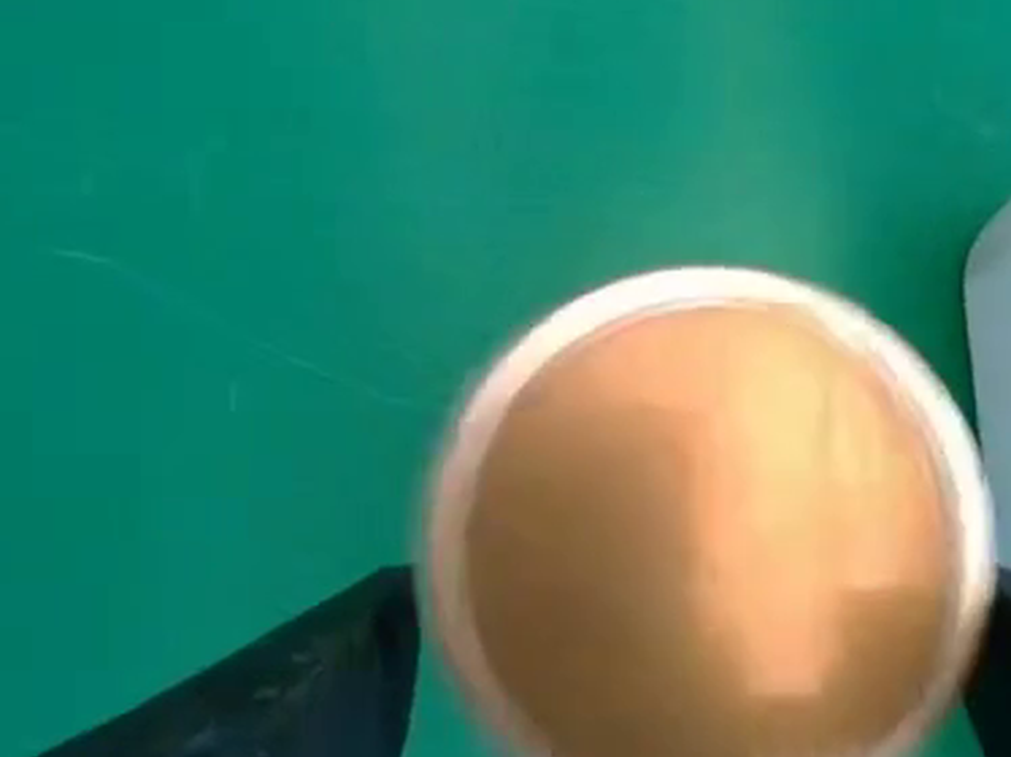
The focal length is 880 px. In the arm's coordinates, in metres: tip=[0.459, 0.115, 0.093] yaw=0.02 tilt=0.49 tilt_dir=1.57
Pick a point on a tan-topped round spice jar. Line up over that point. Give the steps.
Tan-topped round spice jar: at (706, 544)
Where the gripper would land: (679, 616)
Error right in the picture ≈ 0.000 m
Error up in the picture ≈ 0.008 m
Picture right, in the arm's axes = (cos(yaw), sin(yaw)) = (cos(0.02), sin(0.02)) = (1.000, 0.020)
Picture up, in the arm's axes = (-sin(yaw), cos(yaw)) = (-0.020, 1.000)
Move = error right × picture right + error up × picture up = 0.000 × (1.000, 0.020) + 0.008 × (-0.020, 1.000) = (0.000, 0.008) m
Goal = tip + move = (0.459, 0.115) + (0.000, 0.008) = (0.459, 0.123) m
Distance to move = √(0.000² + 0.008²) = 0.008 m
Lined up before the move (within 0.02 m)? 0.008 < 0.02, so yes
